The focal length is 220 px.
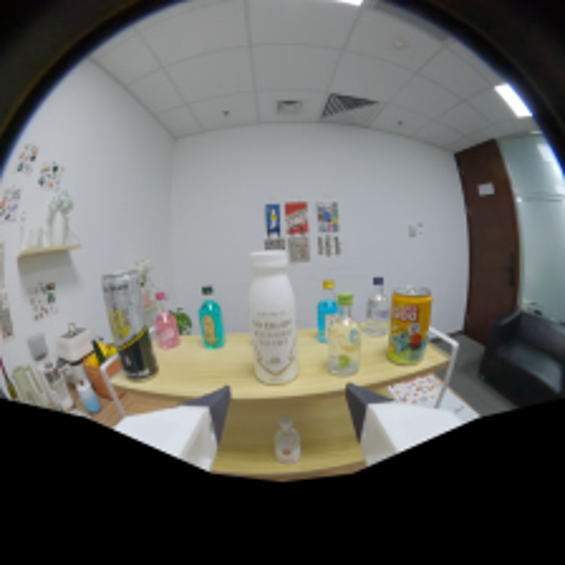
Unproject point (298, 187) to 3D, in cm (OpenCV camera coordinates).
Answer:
(15.5, -91.7, 195.9)

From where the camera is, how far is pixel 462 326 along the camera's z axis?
2.279 metres

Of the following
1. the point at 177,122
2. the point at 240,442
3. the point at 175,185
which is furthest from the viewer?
the point at 175,185

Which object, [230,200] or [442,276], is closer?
[230,200]

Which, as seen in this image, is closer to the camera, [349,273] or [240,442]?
[240,442]

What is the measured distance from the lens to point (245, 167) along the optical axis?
1910 millimetres

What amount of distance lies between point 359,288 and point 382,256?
0.417 meters

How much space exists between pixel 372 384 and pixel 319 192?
2029 millimetres

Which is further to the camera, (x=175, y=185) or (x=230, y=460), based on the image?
(x=175, y=185)

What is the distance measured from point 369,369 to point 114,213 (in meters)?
1.554

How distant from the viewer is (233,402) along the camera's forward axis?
21.4 cm

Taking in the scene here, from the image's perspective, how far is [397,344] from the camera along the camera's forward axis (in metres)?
0.242

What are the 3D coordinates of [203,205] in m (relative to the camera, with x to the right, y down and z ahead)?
(-0.771, -0.761, 1.947)

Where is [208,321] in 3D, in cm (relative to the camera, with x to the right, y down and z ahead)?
(-11.7, 5.9, 32.9)

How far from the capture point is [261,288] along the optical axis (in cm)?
22.4

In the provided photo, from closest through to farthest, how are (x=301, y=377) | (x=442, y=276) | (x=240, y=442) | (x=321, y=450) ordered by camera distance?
(x=301, y=377) < (x=321, y=450) < (x=240, y=442) < (x=442, y=276)

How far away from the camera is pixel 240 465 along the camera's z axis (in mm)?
255

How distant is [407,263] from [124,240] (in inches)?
101.98

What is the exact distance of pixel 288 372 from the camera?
0.234 metres

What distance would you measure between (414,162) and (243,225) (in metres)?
2.112

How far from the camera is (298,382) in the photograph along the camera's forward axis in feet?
0.782

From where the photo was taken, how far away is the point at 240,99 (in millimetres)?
1358

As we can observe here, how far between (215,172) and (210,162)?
13.8 centimetres
